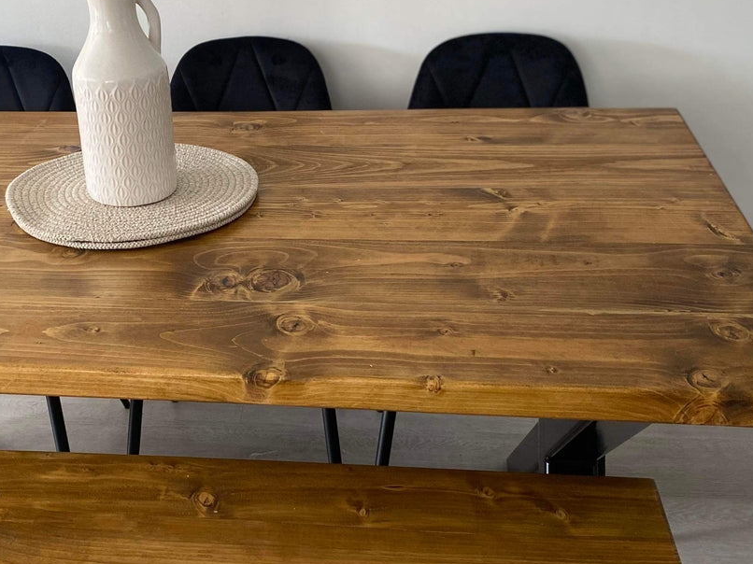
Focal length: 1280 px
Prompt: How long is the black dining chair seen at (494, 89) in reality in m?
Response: 0.87 m or so.

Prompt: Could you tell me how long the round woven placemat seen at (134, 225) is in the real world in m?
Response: around 0.35 m

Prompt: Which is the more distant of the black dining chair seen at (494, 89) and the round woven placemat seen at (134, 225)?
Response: The black dining chair is the more distant one.

